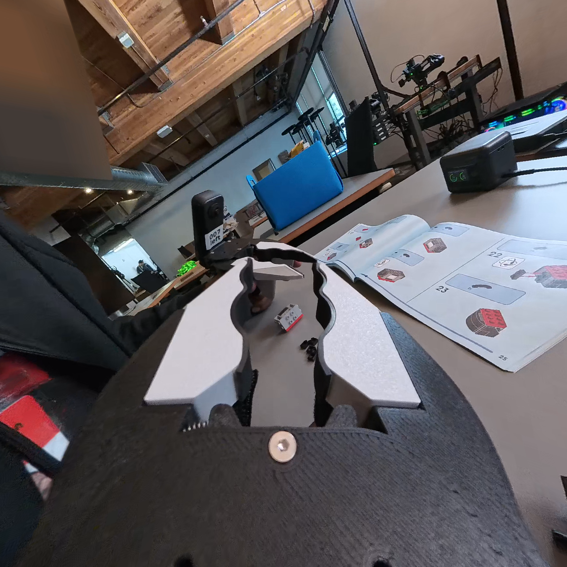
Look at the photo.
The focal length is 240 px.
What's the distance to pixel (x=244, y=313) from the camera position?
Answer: roughly 109 millimeters
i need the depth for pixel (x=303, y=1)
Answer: roughly 3644 millimeters
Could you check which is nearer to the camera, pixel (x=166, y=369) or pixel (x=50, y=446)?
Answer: pixel (x=166, y=369)
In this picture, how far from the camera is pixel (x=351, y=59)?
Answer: roughly 3914 millimeters
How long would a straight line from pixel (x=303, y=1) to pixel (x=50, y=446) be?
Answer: roughly 5660 millimeters
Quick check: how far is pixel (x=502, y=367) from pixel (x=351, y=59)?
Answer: roughly 5400 millimeters
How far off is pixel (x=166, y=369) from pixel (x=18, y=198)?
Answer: roughly 5797 millimeters
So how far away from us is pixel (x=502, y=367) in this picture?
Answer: roughly 143 millimeters
